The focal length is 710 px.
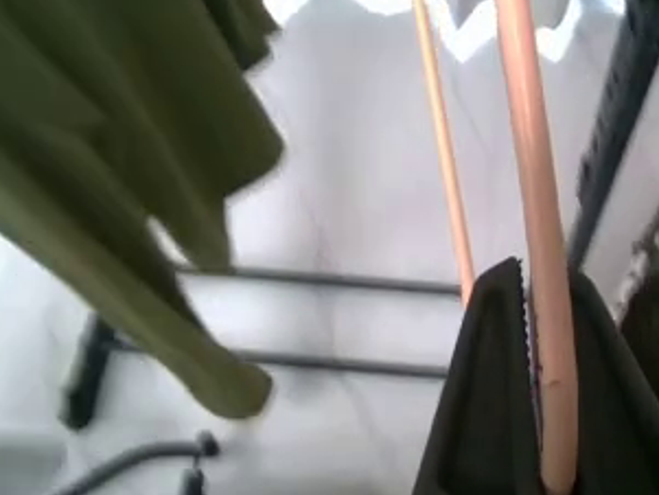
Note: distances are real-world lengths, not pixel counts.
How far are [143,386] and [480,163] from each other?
2.251ft

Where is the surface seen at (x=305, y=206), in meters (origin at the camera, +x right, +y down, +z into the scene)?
(-0.039, -0.070, 1.284)

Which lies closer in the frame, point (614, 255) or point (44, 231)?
point (44, 231)

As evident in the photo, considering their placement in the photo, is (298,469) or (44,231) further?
(298,469)

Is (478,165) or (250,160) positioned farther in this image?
(478,165)

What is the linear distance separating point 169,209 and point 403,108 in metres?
0.795

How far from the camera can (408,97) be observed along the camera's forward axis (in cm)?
134.6

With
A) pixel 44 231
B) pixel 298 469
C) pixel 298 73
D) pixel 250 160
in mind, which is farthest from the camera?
pixel 298 73

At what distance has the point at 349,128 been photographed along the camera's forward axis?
4.383 feet

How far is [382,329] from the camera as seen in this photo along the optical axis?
1.163 m

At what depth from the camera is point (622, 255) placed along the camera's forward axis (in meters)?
1.172

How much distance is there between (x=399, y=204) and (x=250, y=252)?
0.882 ft

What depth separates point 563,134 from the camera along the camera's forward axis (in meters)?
1.319

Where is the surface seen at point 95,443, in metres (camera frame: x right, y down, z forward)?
(-0.358, 0.306, 1.159)

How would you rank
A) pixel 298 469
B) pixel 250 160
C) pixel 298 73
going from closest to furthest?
pixel 250 160 < pixel 298 469 < pixel 298 73

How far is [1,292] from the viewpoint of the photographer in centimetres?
131.9

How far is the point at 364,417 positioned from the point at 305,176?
1.477 feet

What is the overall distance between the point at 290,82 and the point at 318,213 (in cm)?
28.4

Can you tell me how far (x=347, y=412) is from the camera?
111.8 cm

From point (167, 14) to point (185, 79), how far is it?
0.197 ft

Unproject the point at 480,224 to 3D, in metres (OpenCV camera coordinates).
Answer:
(0.263, -0.042, 1.227)

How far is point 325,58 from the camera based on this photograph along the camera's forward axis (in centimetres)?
140.5

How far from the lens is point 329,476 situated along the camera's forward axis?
108.8 centimetres
